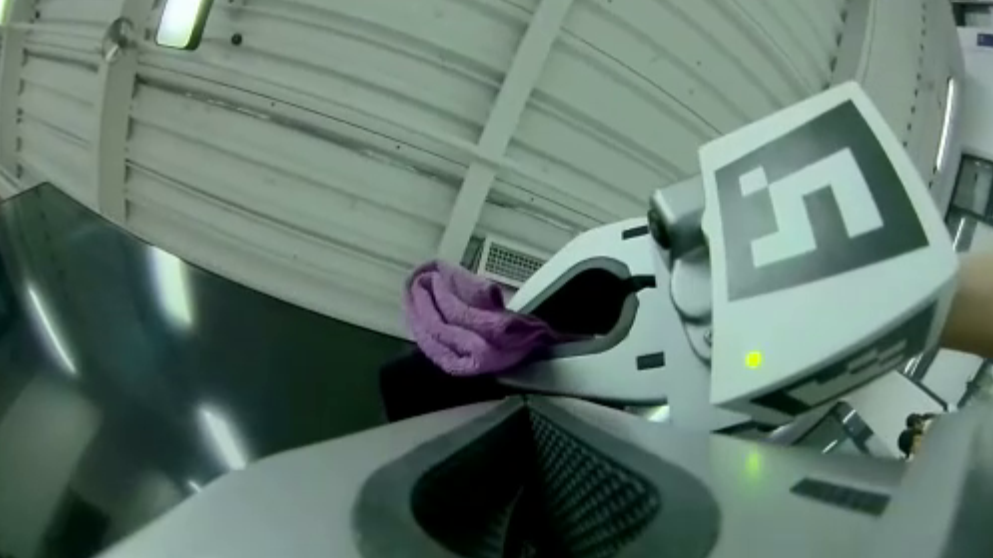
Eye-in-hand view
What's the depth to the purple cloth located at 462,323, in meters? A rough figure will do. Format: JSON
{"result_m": 0.13}
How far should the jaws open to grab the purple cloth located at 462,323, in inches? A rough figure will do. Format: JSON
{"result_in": 2}
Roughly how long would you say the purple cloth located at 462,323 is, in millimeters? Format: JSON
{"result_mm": 69}
